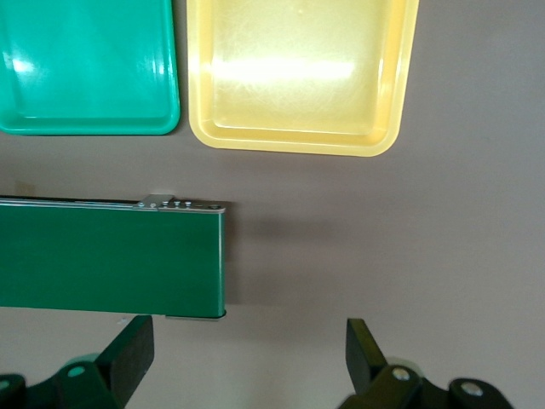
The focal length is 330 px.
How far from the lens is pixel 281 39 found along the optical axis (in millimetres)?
410

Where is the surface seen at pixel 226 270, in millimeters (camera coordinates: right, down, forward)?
(-73, 99, 506)

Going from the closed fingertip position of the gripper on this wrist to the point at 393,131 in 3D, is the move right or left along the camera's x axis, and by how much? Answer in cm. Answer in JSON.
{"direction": "right", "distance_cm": 16.0}

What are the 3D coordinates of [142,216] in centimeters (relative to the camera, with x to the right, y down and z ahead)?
(-16.6, 1.3, 41.2)

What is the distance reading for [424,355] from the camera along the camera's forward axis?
0.54 metres

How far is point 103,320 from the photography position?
1.765ft

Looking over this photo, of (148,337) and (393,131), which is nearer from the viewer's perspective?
(148,337)

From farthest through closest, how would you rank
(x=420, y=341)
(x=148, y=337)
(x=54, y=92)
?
(x=420, y=341) → (x=54, y=92) → (x=148, y=337)

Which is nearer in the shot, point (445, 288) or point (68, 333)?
point (445, 288)

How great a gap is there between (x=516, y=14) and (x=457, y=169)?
0.631ft

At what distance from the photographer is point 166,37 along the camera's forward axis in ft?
1.31

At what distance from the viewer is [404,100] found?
1.400ft

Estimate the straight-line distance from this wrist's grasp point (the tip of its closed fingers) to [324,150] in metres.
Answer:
0.30

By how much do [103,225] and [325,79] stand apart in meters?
0.34

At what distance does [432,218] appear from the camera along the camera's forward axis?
47.1 centimetres

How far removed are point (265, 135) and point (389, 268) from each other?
0.887 feet

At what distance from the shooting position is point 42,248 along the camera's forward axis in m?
0.43

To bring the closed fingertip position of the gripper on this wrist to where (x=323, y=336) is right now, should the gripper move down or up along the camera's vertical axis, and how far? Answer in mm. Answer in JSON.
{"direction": "down", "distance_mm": 153}

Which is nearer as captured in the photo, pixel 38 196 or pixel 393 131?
pixel 393 131

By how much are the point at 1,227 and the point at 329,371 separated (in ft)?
1.73

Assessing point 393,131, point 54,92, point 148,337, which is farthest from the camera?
point 54,92

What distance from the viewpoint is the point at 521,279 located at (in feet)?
1.62

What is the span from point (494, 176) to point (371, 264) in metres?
0.21

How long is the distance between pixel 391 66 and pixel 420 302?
13.74 inches

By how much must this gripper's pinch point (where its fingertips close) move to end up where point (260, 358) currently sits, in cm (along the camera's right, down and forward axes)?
(-1.4, 19.5, 38.6)

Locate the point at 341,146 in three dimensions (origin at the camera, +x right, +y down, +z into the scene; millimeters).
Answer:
(85, -77, 423)

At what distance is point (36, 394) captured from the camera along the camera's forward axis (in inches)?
4.00
